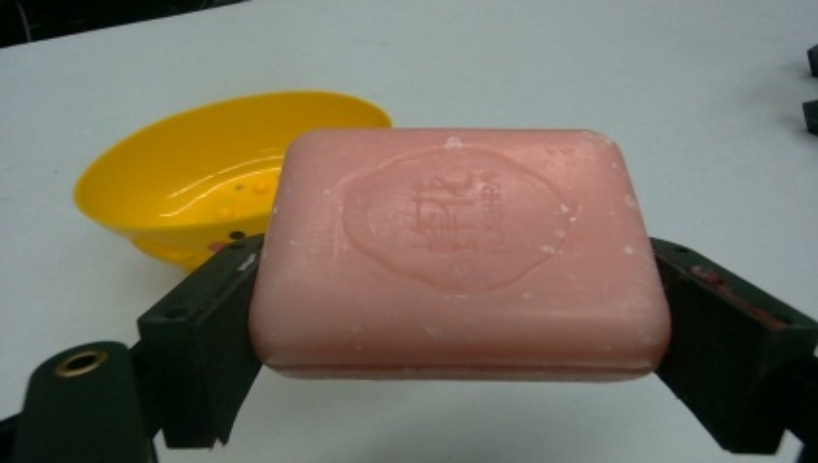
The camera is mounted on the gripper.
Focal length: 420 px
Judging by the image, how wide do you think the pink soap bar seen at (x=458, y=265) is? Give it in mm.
~49 mm
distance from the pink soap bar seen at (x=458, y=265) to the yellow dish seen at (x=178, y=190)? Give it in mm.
~169 mm
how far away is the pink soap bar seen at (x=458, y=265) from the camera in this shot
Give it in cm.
~7.4 cm
